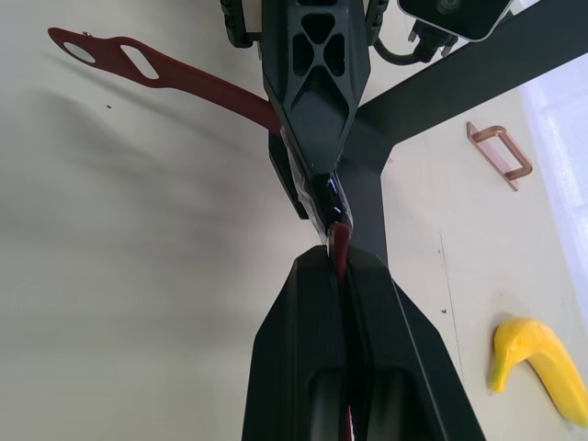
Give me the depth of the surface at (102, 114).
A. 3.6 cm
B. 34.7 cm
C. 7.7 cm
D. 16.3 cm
D.
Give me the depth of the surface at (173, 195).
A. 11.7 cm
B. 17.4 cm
B.
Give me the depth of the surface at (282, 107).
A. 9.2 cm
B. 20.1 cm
A.
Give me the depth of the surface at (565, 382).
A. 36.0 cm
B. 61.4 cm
A.
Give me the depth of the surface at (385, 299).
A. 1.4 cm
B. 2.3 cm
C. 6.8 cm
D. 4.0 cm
C.
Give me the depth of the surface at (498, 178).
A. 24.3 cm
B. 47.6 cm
B.
